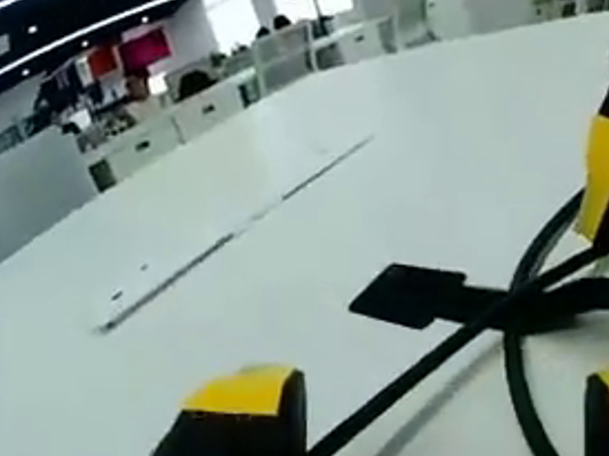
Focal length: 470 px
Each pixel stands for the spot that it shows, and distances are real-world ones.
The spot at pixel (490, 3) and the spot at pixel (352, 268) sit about 492.4cm from each other.
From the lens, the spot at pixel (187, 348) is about 24.2cm away.
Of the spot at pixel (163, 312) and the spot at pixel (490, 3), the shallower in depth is the spot at pixel (163, 312).
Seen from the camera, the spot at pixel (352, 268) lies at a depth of 24.3cm.
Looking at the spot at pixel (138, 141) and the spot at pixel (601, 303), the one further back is the spot at pixel (138, 141).
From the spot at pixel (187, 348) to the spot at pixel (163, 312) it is 6.0cm.
